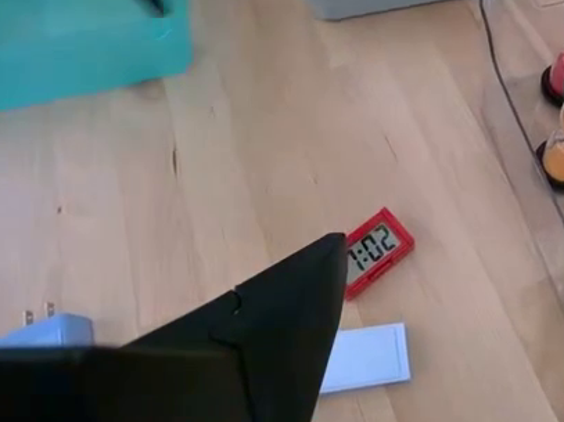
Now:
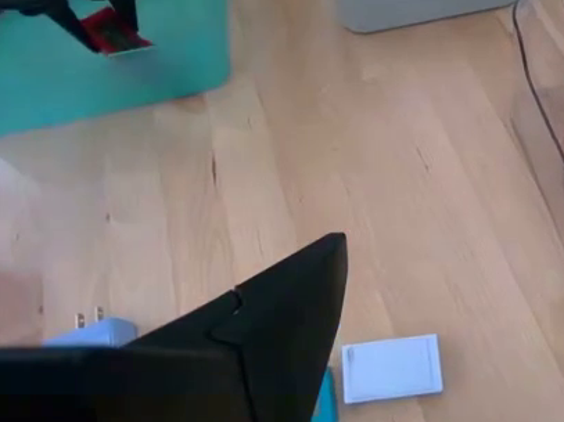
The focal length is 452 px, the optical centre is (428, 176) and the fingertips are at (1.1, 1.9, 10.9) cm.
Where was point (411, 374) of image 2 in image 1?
[379, 364]
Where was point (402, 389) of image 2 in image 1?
[370, 378]
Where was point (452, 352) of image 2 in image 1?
[419, 340]
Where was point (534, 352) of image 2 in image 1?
[502, 339]
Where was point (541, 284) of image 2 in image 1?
[508, 272]
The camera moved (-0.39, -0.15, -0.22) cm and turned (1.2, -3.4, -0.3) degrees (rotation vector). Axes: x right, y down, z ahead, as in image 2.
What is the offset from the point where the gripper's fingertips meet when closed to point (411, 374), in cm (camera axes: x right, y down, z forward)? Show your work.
In image 1: (379, 364)
Lens distortion: small
With the camera's turn undone = (379, 364) rotated by (-1.2, 3.4, 0.3) degrees = (405, 374)
Parallax in x = 405 - 411 = -6 px, too small to triangulate
Estimated depth ≈ 28.0 cm
Right of the camera = (x - centre x) * depth / focal length = (411 - 428) * 28.0 / 452 = -1.1 cm
Down from the camera = (y - centre y) * depth / focal length = (374 - 176) * 28.0 / 452 = 12.3 cm
Offset = (right, down, depth) - fingertips = (-1.1, 12.3, 28.0) - (1.1, 1.9, 10.9) = (-2.2, 10.4, 17.1) cm
Between the fingers? no
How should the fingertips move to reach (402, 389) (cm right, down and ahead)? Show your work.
In image 1: (370, 378)
Lens distortion: small
With the camera's turn undone = (370, 378) rotated by (-1.2, 3.4, 0.3) degrees = (396, 388)
Parallax in x = 396 - 402 = -6 px, too small to triangulate
Estimated depth ≈ 27.7 cm
Right of the camera = (x - centre x) * depth / focal length = (402 - 428) * 27.7 / 452 = -1.6 cm
Down from the camera = (y - centre y) * depth / focal length = (389 - 176) * 27.7 / 452 = 13.1 cm
Offset = (right, down, depth) - fingertips = (-1.6, 13.1, 27.7) - (1.1, 1.9, 10.9) = (-2.7, 11.2, 16.8) cm
Between the fingers? no
